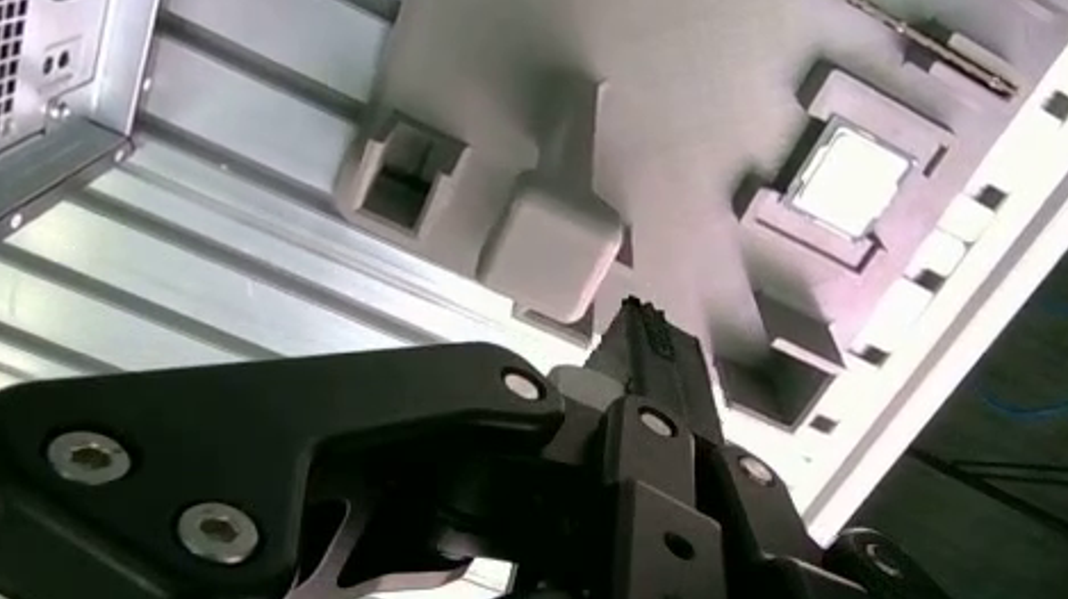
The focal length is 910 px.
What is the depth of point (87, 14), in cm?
30.2
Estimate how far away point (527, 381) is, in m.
0.12
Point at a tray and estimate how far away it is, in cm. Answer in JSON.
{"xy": [606, 17], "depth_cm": 31.9}
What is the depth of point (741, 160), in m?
0.34
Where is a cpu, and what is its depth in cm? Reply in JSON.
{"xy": [855, 183], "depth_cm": 33.5}
